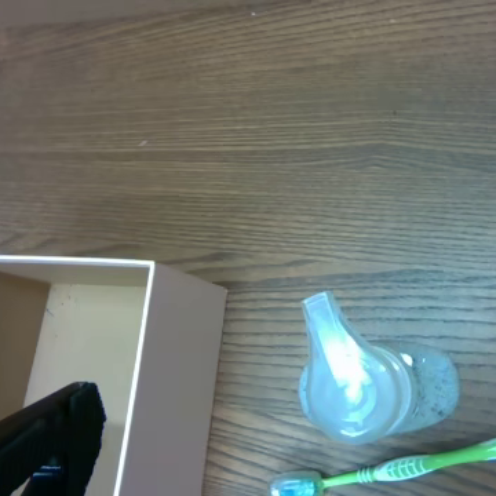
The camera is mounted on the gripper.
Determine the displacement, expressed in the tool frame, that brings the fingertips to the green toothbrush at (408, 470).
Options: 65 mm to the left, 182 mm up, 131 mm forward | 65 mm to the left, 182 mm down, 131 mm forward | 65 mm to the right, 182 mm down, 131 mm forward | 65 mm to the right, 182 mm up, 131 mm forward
65 mm to the right, 182 mm down, 131 mm forward
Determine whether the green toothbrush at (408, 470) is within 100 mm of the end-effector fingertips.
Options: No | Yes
No
